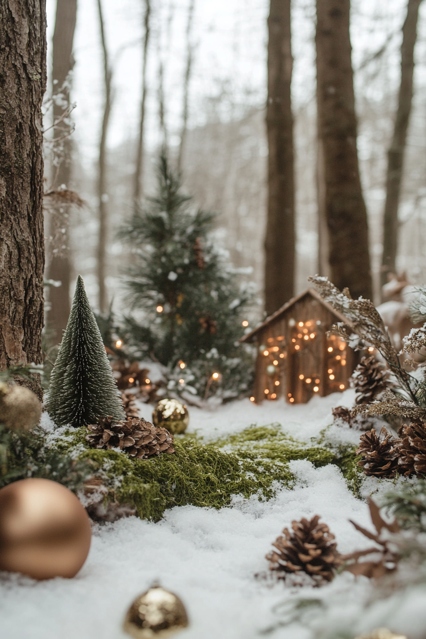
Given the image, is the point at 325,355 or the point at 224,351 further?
the point at 224,351

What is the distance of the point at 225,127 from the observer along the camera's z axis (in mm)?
15531

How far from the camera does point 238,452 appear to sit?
246 centimetres

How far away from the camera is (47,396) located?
88.6 inches

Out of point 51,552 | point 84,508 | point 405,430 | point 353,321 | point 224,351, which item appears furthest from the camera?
point 224,351

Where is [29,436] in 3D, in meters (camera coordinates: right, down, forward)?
(-0.79, 0.50, 1.80)

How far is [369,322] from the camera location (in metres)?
2.31

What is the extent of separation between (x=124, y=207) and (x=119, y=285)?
815cm

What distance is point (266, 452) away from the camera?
2.51m

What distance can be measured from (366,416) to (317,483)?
54cm

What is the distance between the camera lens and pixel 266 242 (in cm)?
511

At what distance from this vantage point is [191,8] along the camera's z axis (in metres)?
10.9

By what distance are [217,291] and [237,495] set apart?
2.75 metres

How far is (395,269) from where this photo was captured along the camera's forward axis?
21.6 feet

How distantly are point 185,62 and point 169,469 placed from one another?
42.6 feet

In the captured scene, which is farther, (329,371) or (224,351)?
(224,351)

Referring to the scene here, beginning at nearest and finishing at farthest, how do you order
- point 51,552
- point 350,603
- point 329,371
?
point 350,603
point 51,552
point 329,371

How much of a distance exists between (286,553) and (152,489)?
0.69 metres

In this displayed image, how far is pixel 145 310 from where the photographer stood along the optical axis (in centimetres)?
460

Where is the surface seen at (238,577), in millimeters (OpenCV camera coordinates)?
(91, 908, 1480)

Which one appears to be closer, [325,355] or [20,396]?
[20,396]

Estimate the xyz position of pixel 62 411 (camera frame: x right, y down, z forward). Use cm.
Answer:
(-79, 48, 220)

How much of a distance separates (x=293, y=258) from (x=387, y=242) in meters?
2.67
